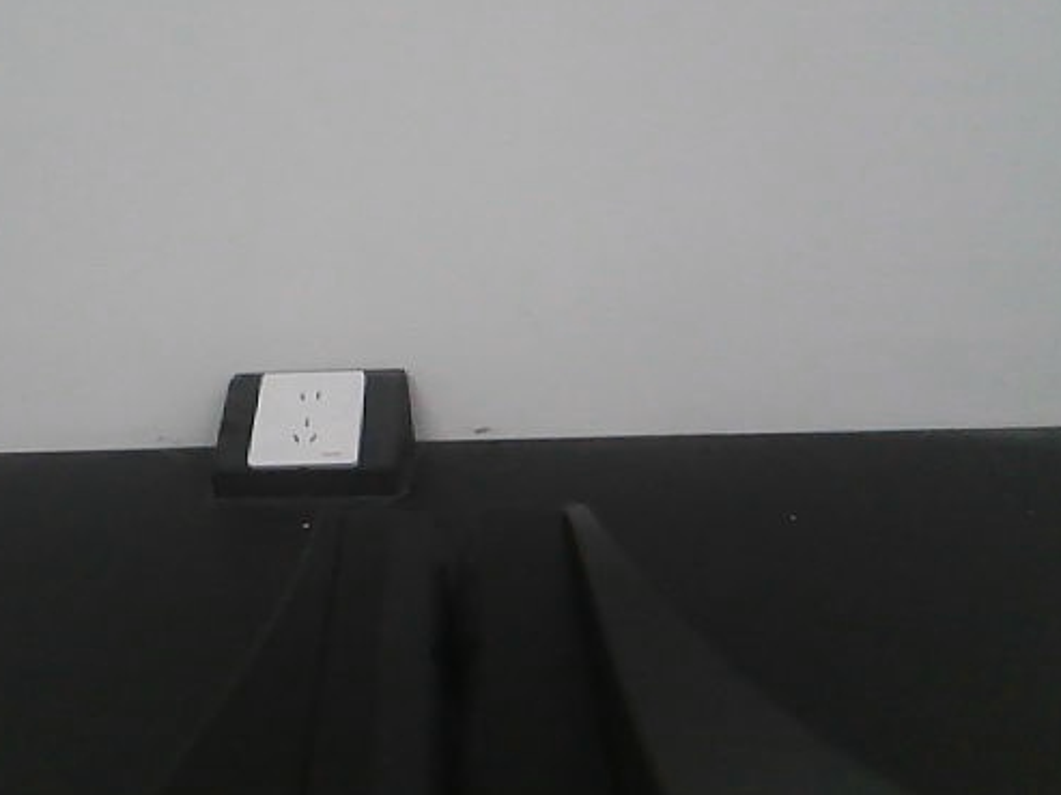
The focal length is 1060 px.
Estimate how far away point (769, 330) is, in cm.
82.0
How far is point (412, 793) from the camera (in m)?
0.074
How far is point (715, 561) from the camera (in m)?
0.693
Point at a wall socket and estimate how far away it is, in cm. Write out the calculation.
Location: (310, 412)
Endpoints: (255, 419), (362, 419)
Size in the image = 362 - 255 = 107 px
Real size ~ 8.4 cm
Distance = focal length * real size / size in the image = 1060 * 8.4 / 107 = 83.2 cm
